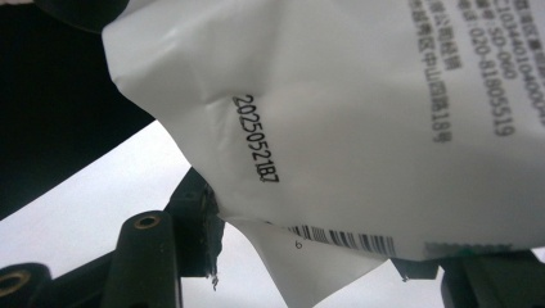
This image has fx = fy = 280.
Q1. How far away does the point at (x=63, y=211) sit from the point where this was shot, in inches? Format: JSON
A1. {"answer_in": 11.8}

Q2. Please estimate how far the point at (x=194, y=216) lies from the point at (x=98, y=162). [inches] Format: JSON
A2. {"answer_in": 14.8}

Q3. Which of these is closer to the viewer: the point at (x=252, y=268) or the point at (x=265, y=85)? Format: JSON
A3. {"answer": "point at (x=265, y=85)"}

